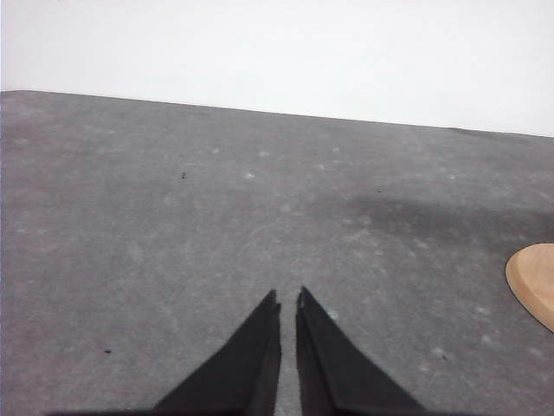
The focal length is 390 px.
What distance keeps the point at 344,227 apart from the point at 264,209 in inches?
3.45

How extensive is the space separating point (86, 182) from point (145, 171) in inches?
2.55

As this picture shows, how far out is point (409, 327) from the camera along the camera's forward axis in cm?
29.5

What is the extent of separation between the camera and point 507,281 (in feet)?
1.174

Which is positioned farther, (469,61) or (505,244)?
(469,61)

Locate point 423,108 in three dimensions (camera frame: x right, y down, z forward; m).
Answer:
(0.251, -0.183, 0.733)

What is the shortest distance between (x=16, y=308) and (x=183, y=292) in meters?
0.110

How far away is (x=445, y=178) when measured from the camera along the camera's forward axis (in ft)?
1.794

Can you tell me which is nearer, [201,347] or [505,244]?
[201,347]

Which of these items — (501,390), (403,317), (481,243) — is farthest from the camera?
(481,243)

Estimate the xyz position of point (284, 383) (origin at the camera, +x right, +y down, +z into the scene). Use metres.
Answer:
(-0.002, 0.108, 0.242)

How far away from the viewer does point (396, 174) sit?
1.775 ft

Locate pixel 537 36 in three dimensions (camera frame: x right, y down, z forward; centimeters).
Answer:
(42.6, -29.2, 67.4)

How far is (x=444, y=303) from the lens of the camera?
0.322 meters

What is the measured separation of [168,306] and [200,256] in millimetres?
63

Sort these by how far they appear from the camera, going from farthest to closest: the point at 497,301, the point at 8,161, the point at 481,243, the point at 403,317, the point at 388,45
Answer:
the point at 388,45 > the point at 8,161 > the point at 481,243 > the point at 497,301 > the point at 403,317

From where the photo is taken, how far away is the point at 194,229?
0.374 metres

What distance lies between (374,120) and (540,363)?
21.11 inches

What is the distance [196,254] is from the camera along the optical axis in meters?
0.342

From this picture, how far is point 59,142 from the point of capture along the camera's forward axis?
0.508 meters

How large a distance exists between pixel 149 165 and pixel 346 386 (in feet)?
1.479

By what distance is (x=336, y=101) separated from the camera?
2.350 ft

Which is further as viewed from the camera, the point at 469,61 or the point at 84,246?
the point at 469,61
